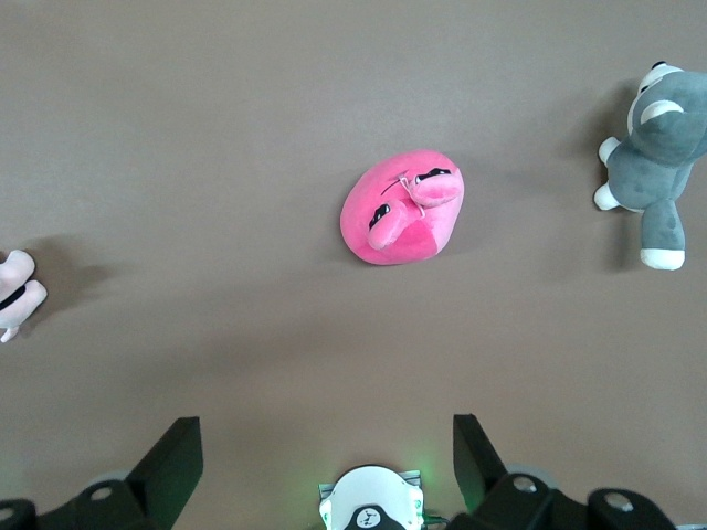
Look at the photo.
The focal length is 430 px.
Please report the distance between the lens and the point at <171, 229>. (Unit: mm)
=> 688 millimeters
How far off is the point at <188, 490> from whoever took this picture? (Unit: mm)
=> 137 millimeters
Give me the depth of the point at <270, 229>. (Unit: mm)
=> 689 millimeters
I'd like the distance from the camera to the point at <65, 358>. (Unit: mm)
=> 728 millimeters
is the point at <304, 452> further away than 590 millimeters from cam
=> yep
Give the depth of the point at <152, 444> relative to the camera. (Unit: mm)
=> 759 millimeters
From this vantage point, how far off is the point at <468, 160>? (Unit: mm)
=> 671 millimeters
